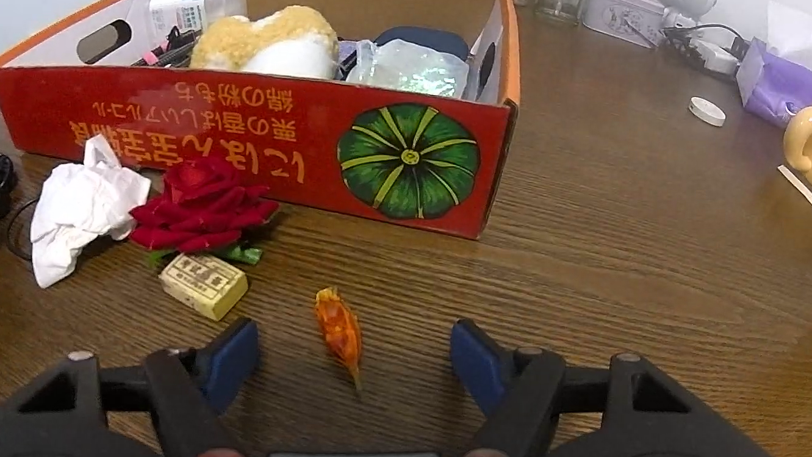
- Which direction, right or left, would a camera pan that heads away from the pale yellow wrapped block at pixel (204, 285)?
- Right.
- Mirror this picture across its horizontal midline: is the crumpled white tissue at pixel (77, 207) now left or right of centre?
- Left.
- To widen the gap between the pale yellow wrapped block at pixel (204, 285) and the small orange crinkled wrapper at pixel (338, 326), which way in the picture should the pale yellow wrapped block at pixel (204, 285) be slid, right or left?
- Left.
- On which side should I place a label so it stays clear of the crumpled white tissue at pixel (77, 207), left or right?
- Right.
- With a gradient filter shading the lower part of the frame, which of the small orange crinkled wrapper at pixel (338, 326) or the crumpled white tissue at pixel (77, 207) receives heavier shading?
- The small orange crinkled wrapper.
- Viewing this photo on a small screen that starts at the top and scrolls down, which of the small orange crinkled wrapper at pixel (338, 326) or the crumpled white tissue at pixel (77, 207) comes into view first?
- The crumpled white tissue.
